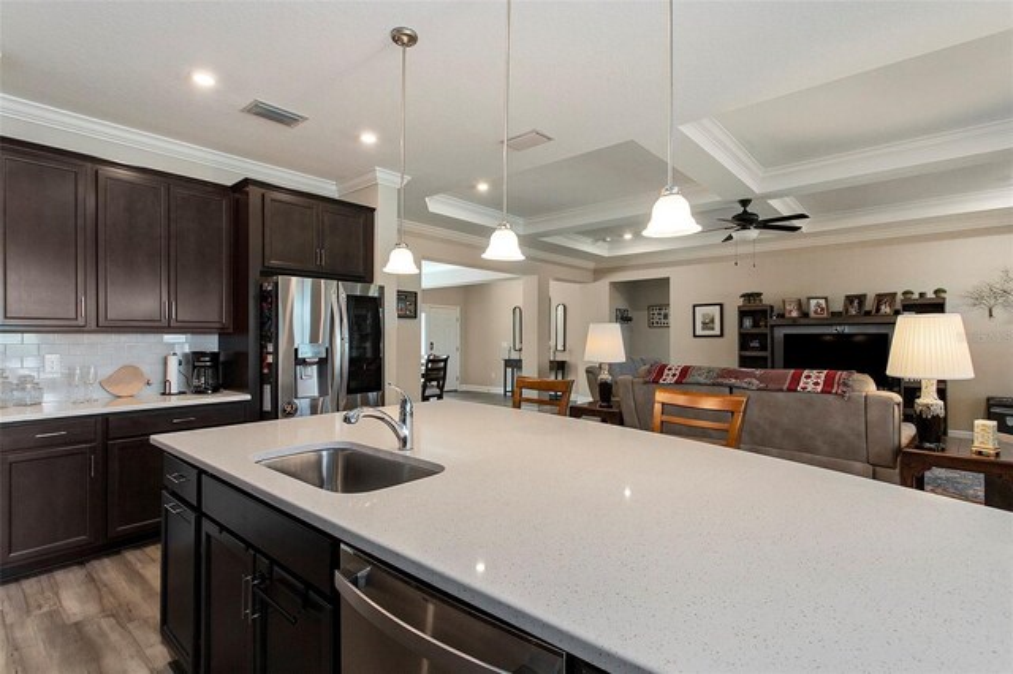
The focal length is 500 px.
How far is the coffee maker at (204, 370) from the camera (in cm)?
350.4
